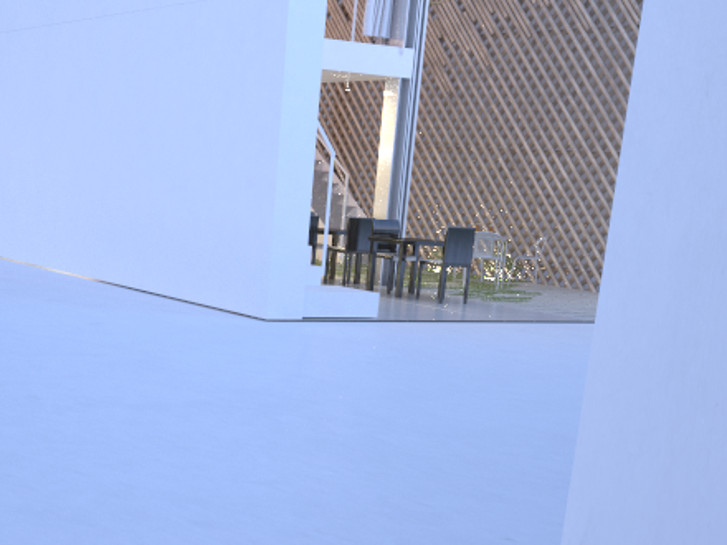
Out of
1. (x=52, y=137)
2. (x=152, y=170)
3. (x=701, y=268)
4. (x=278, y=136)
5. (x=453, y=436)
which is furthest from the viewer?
(x=52, y=137)

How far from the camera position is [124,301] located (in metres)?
6.96

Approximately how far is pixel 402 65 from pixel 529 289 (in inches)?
69.4

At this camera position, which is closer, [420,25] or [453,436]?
[453,436]

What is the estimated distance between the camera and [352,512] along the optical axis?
275 cm

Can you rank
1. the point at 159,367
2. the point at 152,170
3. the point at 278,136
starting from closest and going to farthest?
the point at 159,367, the point at 278,136, the point at 152,170

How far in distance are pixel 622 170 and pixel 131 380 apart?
2.74 metres

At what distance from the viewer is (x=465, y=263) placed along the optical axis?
8113mm

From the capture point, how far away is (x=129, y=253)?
770cm

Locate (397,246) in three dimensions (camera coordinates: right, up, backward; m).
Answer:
(0.20, 0.12, -8.73)

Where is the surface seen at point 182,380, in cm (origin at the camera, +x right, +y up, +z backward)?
(-57, -34, -441)

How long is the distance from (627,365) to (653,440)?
103mm

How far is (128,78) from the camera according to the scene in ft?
25.4

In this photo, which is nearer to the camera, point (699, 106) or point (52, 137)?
point (699, 106)

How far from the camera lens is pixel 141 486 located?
2838 mm

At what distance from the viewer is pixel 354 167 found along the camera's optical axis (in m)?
12.1

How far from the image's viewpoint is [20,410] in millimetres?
3638

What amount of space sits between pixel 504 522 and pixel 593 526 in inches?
38.6

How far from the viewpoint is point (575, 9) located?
10.4 meters

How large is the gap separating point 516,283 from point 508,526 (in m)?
7.63

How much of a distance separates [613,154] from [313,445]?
6916 millimetres

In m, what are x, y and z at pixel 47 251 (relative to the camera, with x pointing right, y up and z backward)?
(-1.97, 0.13, -8.72)

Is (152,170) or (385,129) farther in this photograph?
(385,129)
